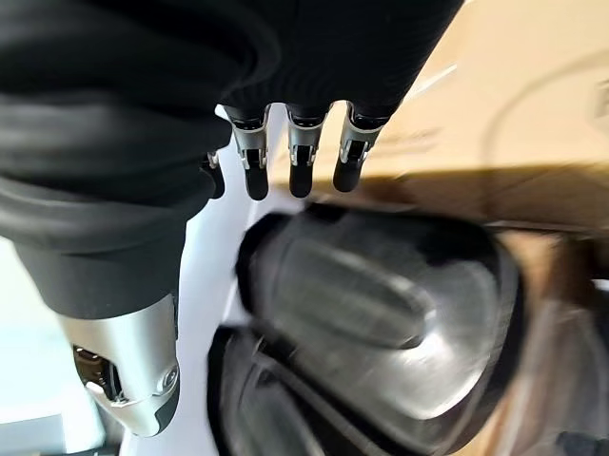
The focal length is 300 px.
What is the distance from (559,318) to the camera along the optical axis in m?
0.17

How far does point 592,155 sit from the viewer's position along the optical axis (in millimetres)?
114

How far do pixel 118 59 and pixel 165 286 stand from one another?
4.1 cm

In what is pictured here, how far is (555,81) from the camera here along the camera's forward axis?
13.0 centimetres

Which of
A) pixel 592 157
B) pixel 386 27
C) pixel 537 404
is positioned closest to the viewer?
pixel 386 27

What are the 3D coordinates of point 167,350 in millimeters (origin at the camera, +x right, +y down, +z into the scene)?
(-29, 26, 73)

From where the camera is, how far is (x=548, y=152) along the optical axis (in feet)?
0.41

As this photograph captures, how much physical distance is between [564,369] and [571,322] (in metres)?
0.03

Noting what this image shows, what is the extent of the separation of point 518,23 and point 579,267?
13.9 centimetres

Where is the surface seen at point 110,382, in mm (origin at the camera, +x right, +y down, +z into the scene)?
(-41, 32, 68)

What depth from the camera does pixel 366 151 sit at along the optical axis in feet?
0.45

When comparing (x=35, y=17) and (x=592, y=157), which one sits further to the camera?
(x=592, y=157)

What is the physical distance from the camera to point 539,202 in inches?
5.82

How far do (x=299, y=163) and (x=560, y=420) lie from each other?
0.21m

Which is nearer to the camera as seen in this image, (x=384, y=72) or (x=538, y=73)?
(x=384, y=72)

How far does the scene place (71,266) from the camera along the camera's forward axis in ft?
0.16

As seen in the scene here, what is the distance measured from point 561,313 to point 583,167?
0.326 ft

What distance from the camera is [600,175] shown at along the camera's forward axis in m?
0.12

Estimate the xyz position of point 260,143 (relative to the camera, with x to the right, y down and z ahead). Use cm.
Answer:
(-1.4, -4.6, 14.1)

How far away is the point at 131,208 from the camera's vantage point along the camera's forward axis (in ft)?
0.16

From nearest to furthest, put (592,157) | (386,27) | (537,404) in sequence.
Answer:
(386,27) → (592,157) → (537,404)

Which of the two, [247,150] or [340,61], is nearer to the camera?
[340,61]
